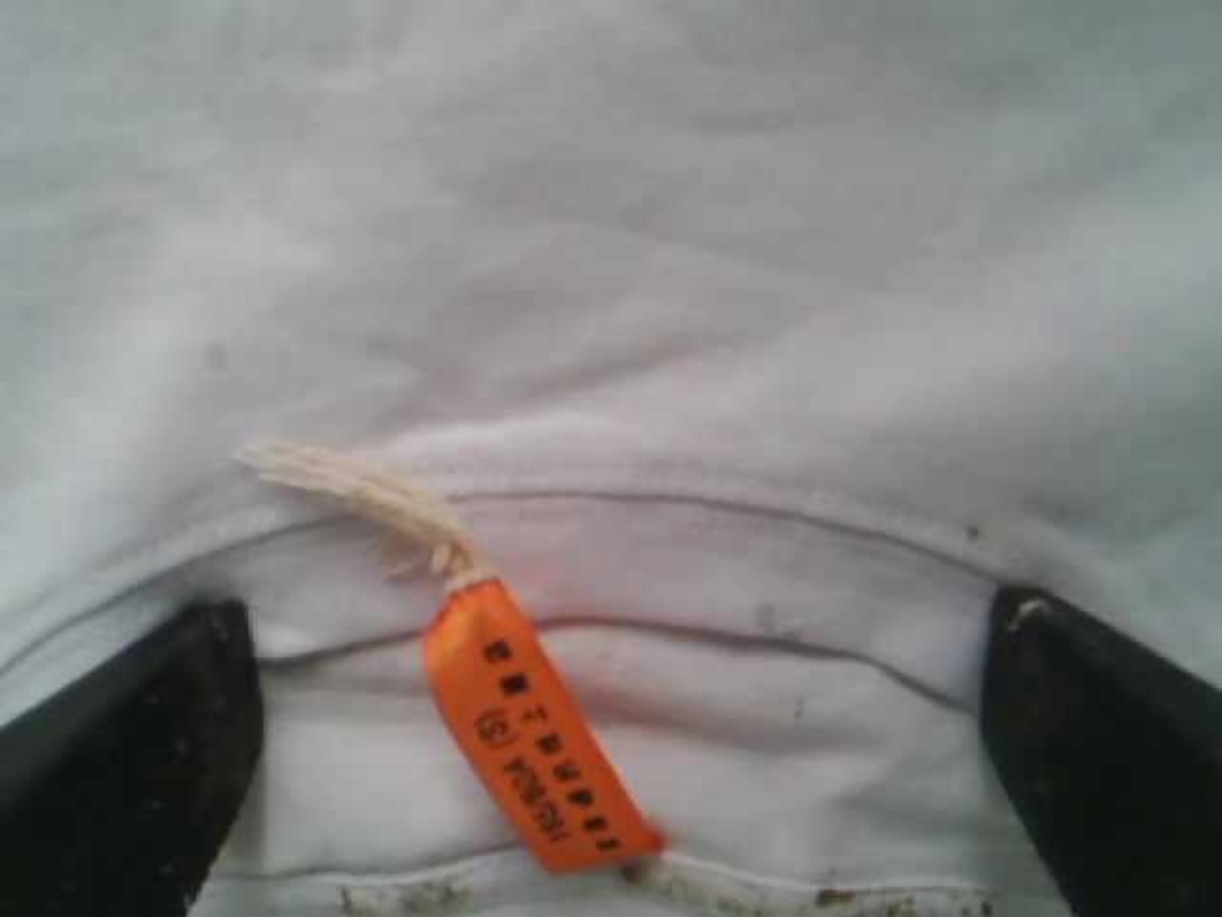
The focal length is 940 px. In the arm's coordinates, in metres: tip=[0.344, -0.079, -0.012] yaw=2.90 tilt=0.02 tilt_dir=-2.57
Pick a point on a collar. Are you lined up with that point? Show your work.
Collar: pixel (766, 554)
Where the gripper would land: (620, 651)
Offset right in the image ≈ 0.018 m
Offset up in the image ≈ 0.014 m
Image right, in the arm's axes = (cos(yaw), sin(yaw)) = (cos(2.90), sin(2.90)) = (-0.971, 0.239)
Image up, in the arm's axes = (-sin(yaw), cos(yaw)) = (-0.239, -0.971)
Move = offset right × image right + offset up × image up = 0.018 × (-0.971, 0.239) + 0.014 × (-0.239, -0.971) = (-0.021, -0.009) m
Target = tip + move = (0.344, -0.079) + (-0.021, -0.009) = (0.323, -0.088) m
Length of the move = √((-0.021)² + (-0.009)²) = 0.023 m
Lined up (within 0.02 m)? 0.023 ≥ 0.02, so no
